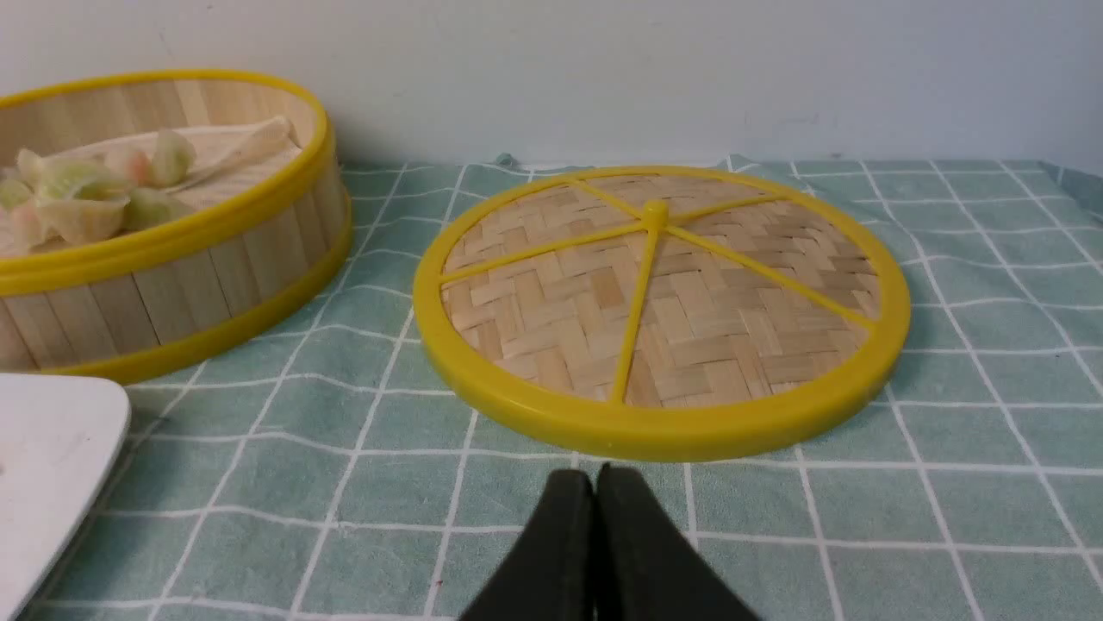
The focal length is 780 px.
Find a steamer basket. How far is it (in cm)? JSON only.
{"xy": [171, 271], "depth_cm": 36.4}
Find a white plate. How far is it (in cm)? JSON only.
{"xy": [52, 448], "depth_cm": 33.3}
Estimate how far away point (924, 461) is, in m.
0.320
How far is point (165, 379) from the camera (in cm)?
38.2
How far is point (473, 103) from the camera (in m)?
0.548
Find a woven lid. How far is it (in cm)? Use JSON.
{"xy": [680, 320], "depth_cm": 35.7}
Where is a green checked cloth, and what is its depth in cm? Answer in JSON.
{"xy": [947, 517], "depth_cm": 29.8}
